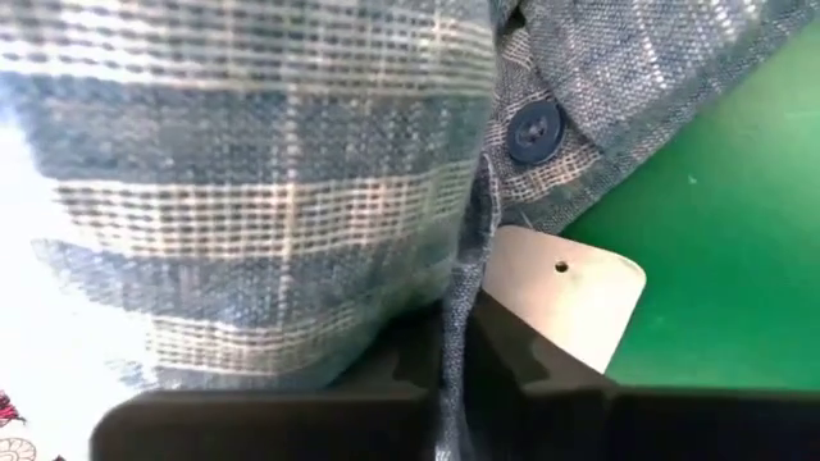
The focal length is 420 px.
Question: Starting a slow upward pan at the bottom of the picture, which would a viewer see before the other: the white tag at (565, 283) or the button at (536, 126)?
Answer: The white tag

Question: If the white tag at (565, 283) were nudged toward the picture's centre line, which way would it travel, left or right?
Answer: Left

